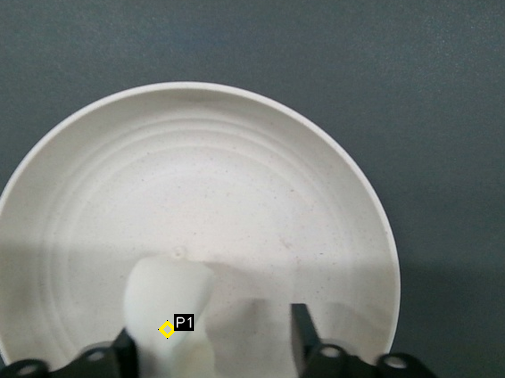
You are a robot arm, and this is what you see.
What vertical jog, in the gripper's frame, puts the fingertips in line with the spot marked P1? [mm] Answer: Up by 19 millimeters.
